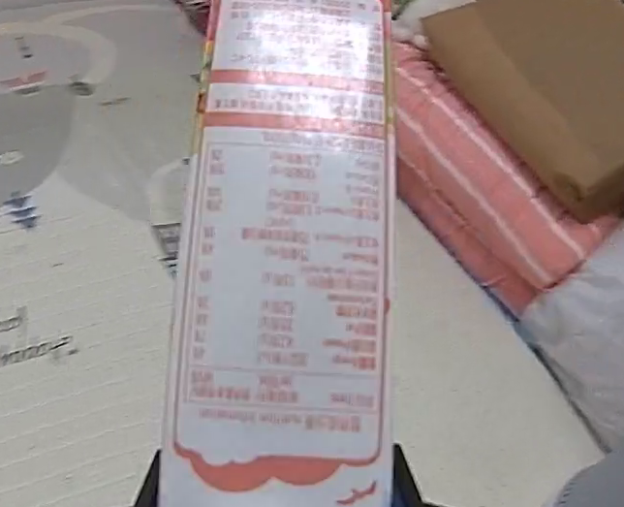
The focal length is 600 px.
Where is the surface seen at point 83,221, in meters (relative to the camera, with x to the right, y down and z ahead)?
(-0.295, -0.046, 0.734)

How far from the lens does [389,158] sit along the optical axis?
0.353ft

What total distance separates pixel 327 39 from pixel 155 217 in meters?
0.694

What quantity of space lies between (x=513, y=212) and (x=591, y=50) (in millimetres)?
286

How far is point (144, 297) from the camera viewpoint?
667mm

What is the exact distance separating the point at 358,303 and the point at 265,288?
0.052 feet

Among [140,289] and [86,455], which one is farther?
[140,289]

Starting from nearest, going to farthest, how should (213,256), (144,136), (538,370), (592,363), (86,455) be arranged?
(213,256), (86,455), (592,363), (538,370), (144,136)

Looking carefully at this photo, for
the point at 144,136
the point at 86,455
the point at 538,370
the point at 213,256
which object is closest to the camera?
the point at 213,256

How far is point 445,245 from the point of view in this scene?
890 mm

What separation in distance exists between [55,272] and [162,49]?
685mm

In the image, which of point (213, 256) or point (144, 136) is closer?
point (213, 256)

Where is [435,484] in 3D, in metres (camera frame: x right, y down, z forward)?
(0.133, 0.240, 0.585)

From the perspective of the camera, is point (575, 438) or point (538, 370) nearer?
point (575, 438)

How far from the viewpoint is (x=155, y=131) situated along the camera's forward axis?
929 mm

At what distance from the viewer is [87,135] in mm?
882

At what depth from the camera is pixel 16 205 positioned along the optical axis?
0.728m

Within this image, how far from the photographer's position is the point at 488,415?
674mm

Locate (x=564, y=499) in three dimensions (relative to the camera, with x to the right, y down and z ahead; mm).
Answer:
(271, 252, 550)

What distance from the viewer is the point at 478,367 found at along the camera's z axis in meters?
0.726

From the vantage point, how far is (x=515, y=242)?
0.764 m

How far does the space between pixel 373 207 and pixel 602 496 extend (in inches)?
20.55

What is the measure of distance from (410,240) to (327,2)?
77.4 cm
